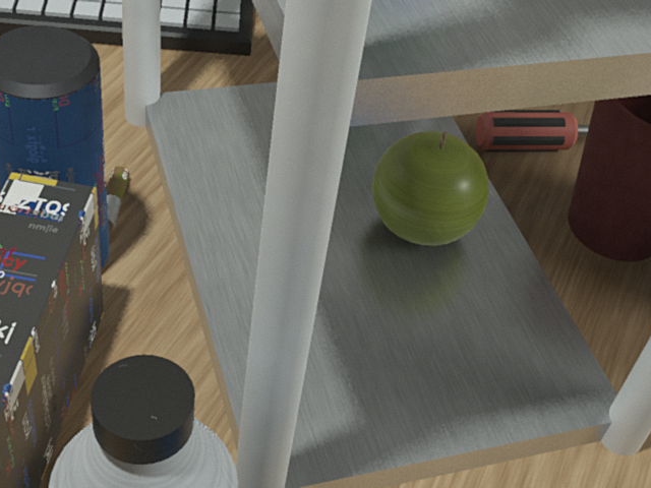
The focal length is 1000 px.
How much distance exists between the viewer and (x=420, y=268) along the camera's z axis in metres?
0.546

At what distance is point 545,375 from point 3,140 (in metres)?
0.286

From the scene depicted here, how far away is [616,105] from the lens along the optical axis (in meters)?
0.524

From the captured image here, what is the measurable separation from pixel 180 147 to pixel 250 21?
5.79 inches

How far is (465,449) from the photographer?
469 mm

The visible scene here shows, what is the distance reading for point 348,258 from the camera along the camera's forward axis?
1.787ft

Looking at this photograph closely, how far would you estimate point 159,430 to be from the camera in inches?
11.09

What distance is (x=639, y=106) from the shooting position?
1.934 feet

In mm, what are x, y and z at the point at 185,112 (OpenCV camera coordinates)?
(-86, -81, 614)

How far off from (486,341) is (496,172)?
0.510 ft

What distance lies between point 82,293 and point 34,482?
0.088m

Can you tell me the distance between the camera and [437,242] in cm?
53.8

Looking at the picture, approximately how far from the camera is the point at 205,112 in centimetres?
61.6

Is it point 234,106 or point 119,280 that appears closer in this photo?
point 119,280

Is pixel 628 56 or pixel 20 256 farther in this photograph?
pixel 20 256

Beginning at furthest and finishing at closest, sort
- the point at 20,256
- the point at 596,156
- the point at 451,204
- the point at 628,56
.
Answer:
the point at 596,156, the point at 451,204, the point at 20,256, the point at 628,56

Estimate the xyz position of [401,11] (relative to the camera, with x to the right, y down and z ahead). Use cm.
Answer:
(2.3, -7.1, 30.8)
